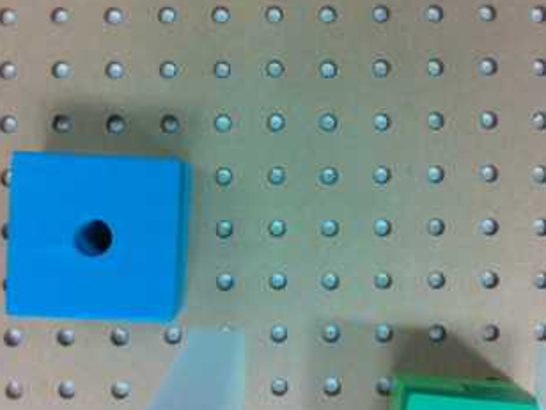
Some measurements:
**I'd like the distance from the camera to the larger blue holed cube @ (94, 235). Report lengths in centimetres. Format: JSON**
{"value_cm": 24.7}

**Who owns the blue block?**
I can't tell from the photo who owns it.

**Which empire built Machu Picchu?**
The Inca Empire built Machu Picchu.

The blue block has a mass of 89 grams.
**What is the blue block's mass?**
The blue block's mass is 89 grams.

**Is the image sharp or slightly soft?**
Slightly soft

**Less than 12 cm from the camera: is that where the surface at (412, 121) is? Format: JSON**
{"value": false}

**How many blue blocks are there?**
There is one blue block.

